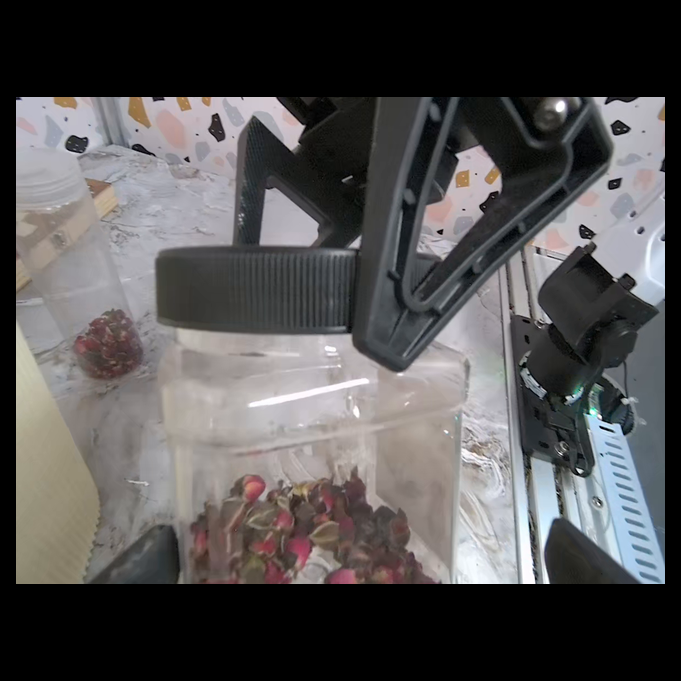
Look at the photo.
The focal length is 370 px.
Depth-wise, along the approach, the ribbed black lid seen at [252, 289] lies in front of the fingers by 1.3 centimeters.
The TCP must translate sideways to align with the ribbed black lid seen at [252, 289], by 2.4 centimeters to the left.
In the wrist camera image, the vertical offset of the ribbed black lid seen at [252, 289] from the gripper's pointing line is 5.9 centimeters up.
